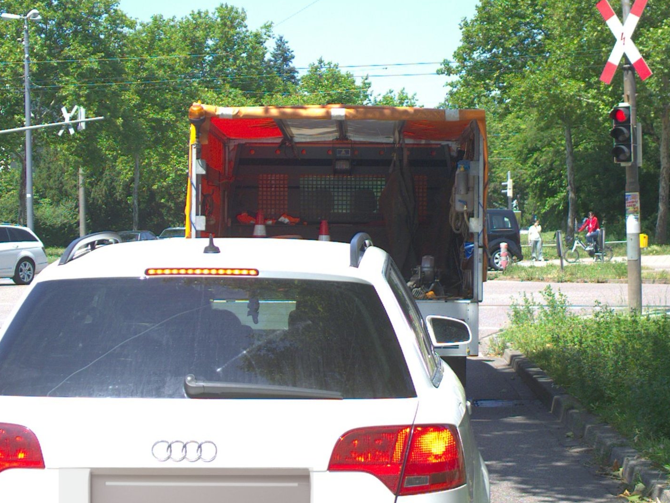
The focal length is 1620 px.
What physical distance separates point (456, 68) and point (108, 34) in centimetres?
1745

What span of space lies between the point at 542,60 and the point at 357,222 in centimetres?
4793

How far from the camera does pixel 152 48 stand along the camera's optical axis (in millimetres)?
79648

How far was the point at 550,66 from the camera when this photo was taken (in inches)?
2426

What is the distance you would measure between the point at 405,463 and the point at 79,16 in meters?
73.3

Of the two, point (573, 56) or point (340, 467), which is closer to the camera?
point (340, 467)

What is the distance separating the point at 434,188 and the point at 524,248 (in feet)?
85.1

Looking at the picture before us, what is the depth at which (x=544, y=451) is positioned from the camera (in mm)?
10835

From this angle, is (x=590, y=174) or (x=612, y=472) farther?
(x=590, y=174)

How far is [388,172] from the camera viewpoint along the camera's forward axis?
1503 cm

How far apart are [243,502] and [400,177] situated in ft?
35.1

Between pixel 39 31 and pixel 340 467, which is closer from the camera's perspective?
pixel 340 467

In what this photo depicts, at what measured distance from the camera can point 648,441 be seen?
32.8ft

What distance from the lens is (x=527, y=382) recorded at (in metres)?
15.3

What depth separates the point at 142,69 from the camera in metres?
78.4

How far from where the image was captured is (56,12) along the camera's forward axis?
7506cm

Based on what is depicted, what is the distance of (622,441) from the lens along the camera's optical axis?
34.6 ft

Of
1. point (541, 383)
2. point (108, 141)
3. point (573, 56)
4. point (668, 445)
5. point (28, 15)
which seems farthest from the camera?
point (108, 141)

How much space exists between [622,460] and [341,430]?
20.0 feet

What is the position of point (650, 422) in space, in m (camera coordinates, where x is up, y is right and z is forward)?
(-1.13, 2.10, 10.85)

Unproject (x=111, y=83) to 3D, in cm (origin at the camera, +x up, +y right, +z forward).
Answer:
(792, -1060, 7664)

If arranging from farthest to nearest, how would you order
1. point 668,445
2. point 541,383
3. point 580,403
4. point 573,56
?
point 573,56, point 541,383, point 580,403, point 668,445

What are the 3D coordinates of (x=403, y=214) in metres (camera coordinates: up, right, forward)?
(0.31, 0.57, 13.62)
